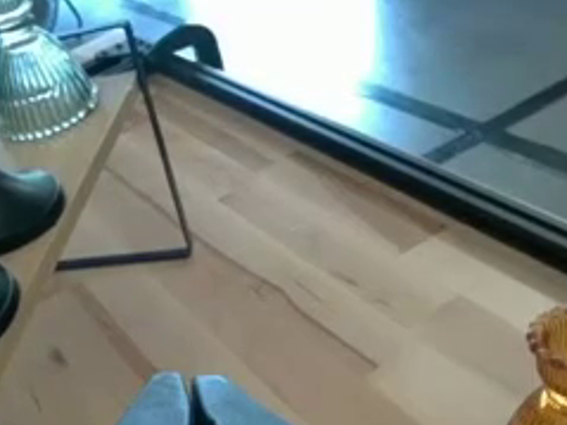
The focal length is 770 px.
> The spot at column 271, row 165 closer than the spot at column 489, row 174?
yes
> Estimate depth: the spot at column 295, row 65. Answer in centimeters. Roughly is fine. Tell me briefly.
Approximately 292 centimeters.
> The spot at column 399, row 184 or the spot at column 430, row 392, which one's closer? Tell me briefly.
Should be the spot at column 430, row 392.
